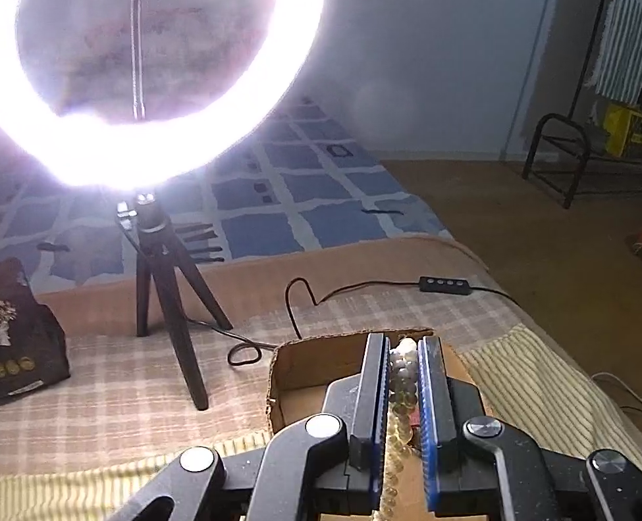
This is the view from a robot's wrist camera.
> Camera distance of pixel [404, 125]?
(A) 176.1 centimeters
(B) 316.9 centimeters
(A) 176.1 centimeters
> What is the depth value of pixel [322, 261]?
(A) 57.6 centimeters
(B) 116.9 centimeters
(A) 57.6 centimeters
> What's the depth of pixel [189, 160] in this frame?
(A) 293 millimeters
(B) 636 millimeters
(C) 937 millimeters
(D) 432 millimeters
(A) 293 millimeters
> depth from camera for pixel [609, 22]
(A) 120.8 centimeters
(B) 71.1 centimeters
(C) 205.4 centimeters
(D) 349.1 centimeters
(A) 120.8 centimeters
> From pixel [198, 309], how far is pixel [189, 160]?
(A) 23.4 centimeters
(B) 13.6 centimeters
(A) 23.4 centimeters
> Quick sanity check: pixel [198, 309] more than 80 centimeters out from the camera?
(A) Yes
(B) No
(B) No
